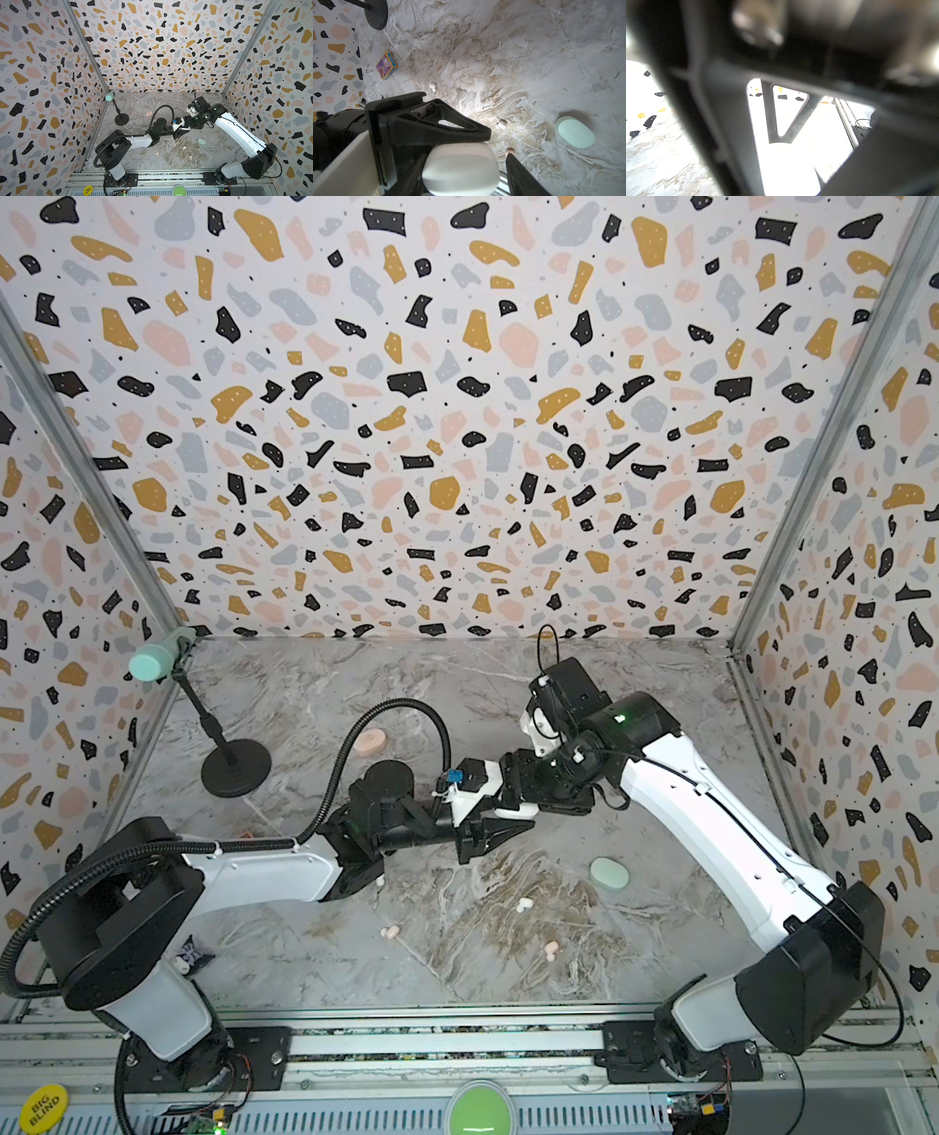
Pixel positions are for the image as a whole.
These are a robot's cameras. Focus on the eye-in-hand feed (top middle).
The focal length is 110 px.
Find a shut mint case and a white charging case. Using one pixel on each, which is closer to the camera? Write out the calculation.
Shut mint case: pixel (575, 133), depth ≈ 20.5 cm
White charging case: pixel (460, 169), depth ≈ 7.9 cm
Depths: 7.9 < 20.5
Closer: white charging case
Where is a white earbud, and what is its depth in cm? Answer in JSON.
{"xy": [501, 124], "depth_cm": 27.3}
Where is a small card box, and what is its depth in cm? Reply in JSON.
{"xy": [386, 65], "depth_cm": 40.6}
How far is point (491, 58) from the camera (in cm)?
26.6
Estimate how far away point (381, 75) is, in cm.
43.0
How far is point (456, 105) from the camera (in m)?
0.334
